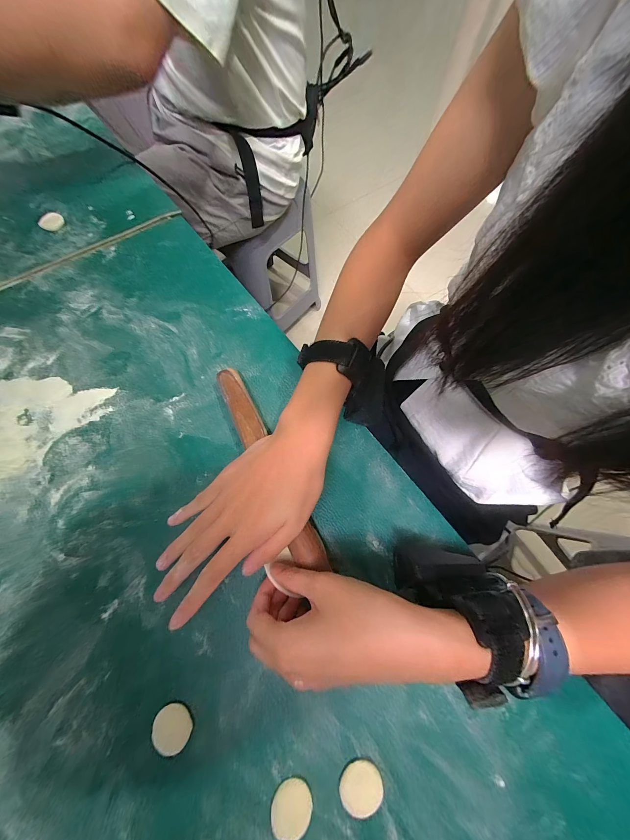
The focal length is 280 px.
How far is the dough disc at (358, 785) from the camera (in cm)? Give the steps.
Endpoints: (361, 758), (361, 820)
Real span ≈ 4.5 cm
Span in the image = 820 - 758 = 62 px
Distance = focal length × real span / span in the image = 280 × 4.5 / 62 = 20.3 cm
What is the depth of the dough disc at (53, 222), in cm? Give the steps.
Endpoints: (38, 222), (65, 222)
Real span ≈ 3.6 cm
Span in the image = 65 - 38 = 27 px
Distance = focal length × real span / span in the image = 280 × 3.6 / 27 = 37.3 cm
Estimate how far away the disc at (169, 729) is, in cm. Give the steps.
Endpoints: (170, 702), (170, 757)
Real span ≈ 4.1 cm
Span in the image = 757 - 702 = 55 px
Distance = focal length × real span / span in the image = 280 × 4.1 / 55 = 20.9 cm
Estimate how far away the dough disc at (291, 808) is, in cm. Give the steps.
Endpoints: (291, 777), (291, 839)
Real span ≈ 4.4 cm
Span in the image = 839 - 777 = 62 px
Distance = focal length × real span / span in the image = 280 × 4.4 / 62 = 19.9 cm
